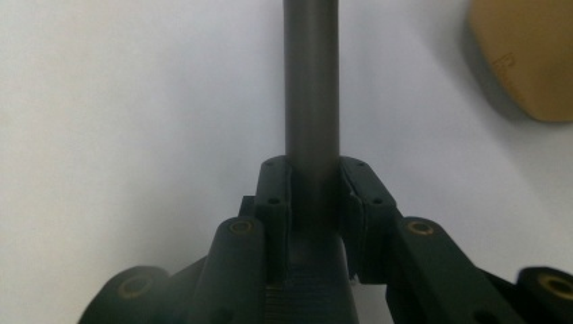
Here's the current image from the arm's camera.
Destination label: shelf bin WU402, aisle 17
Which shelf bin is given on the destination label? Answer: WU402
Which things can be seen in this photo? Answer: A black gripper, a dark grey rod, a white surface and part of a tan object are in view.
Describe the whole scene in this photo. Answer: A black gripper reaches in from the bottom edge, with its fingers on either side of a dark grey, rod-like bar. Behind it is a plain white surface, and part of a tan object shows in the top right corner.
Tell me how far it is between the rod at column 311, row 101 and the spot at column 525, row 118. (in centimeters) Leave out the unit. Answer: 10.5
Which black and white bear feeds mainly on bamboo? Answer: The giant panda
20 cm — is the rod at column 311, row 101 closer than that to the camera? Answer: yes
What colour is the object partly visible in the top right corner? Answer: Tan or light brown
